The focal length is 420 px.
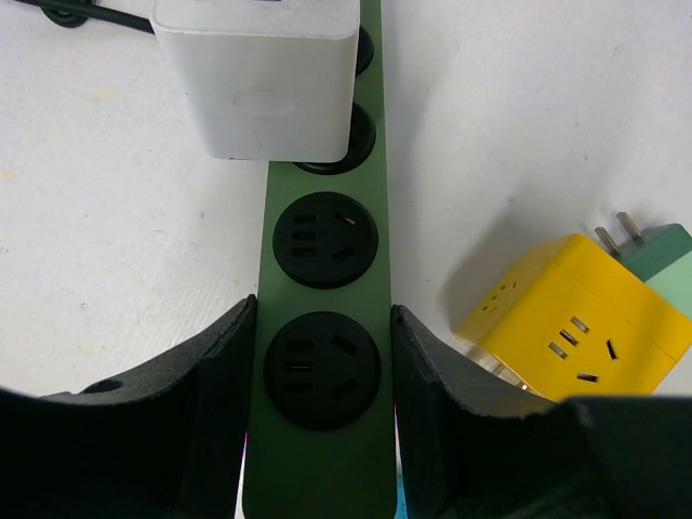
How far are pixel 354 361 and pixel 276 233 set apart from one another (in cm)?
4.8

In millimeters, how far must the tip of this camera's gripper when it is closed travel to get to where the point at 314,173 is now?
50

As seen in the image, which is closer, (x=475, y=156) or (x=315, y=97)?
(x=315, y=97)

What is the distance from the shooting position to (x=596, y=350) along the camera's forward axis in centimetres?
15.5

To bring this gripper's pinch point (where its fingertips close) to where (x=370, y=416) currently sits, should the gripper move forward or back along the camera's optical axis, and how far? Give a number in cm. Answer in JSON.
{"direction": "back", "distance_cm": 1.9}

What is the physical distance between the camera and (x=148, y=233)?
0.231 m

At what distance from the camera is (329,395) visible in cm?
12.9

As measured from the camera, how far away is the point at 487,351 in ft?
0.521

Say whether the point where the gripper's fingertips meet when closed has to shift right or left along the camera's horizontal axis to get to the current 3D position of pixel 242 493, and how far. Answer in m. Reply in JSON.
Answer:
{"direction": "left", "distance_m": 0.023}

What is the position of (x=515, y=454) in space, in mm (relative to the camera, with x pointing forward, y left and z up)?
(46, -19, -21)

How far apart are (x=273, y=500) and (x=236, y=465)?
21 mm

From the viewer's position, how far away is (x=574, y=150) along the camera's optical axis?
220mm

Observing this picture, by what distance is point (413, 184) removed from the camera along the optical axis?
22.4cm

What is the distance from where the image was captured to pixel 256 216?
0.228 meters

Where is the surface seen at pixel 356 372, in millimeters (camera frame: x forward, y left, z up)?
(130, -4, -34)

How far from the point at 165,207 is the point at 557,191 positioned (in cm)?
20.9

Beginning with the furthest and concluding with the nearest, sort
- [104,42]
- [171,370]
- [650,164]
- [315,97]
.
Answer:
[104,42] > [650,164] > [315,97] > [171,370]

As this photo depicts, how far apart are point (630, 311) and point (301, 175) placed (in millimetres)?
131

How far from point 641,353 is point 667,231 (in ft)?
0.235

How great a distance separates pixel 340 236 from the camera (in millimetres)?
138

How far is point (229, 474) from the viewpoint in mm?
101

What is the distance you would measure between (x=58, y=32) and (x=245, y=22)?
22.3 centimetres

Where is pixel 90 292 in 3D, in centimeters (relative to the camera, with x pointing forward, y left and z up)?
(23.0, 13.9, -1.7)

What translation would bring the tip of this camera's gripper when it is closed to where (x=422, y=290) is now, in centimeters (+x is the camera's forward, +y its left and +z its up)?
(6.9, -4.6, 0.3)

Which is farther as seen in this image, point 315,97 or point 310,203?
point 310,203

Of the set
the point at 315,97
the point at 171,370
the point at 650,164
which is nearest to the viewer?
the point at 171,370

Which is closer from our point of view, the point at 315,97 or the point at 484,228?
the point at 315,97
